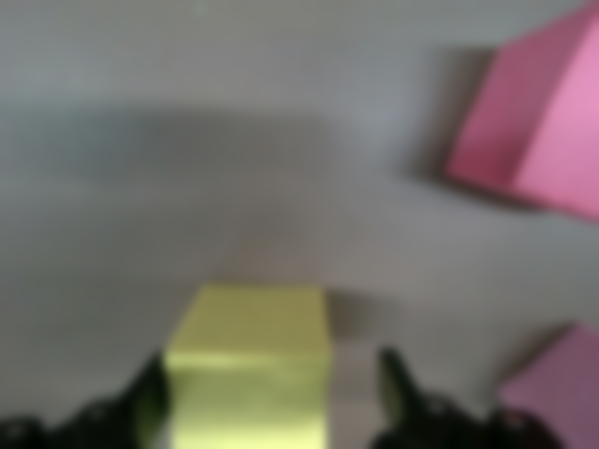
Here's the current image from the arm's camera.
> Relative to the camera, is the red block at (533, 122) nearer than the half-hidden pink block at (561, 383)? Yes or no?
yes
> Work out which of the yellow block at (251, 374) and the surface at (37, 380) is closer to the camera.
the yellow block at (251, 374)
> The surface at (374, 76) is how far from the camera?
0.161 meters
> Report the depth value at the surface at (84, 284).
0.184 meters
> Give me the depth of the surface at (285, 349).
0.127 meters
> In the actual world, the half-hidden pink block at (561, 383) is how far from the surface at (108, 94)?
0.259 meters
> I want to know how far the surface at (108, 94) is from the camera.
0.162 meters
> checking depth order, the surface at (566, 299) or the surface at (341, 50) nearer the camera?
the surface at (341, 50)
